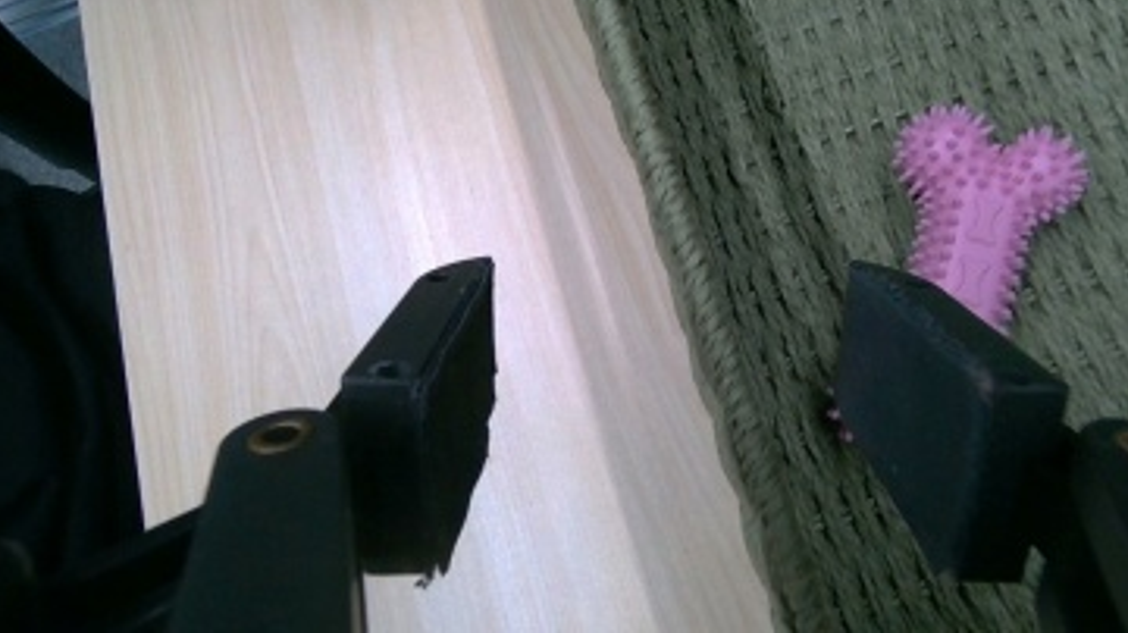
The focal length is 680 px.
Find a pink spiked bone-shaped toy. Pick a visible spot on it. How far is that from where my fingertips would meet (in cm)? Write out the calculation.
Where the fingertips would meet: pixel (654, 296), depth ~ 11.2 cm
Pink spiked bone-shaped toy: pixel (991, 189), depth ~ 21.8 cm
Forward = object depth - fingertip depth = 21.8 - 11.2 = 10.6 cm
Right of the fingertips ~ 11.7 cm
Down from the fingertips ~ -2.8 cm
Total distance = sqrt(forward**2 + right**2 + down**2) = sqrt(10.6**2 + 11.7**2 + (-2.8)**2) = 16.0 cm
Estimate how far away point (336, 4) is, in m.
0.318
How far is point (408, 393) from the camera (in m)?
0.070
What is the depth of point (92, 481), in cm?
34.3
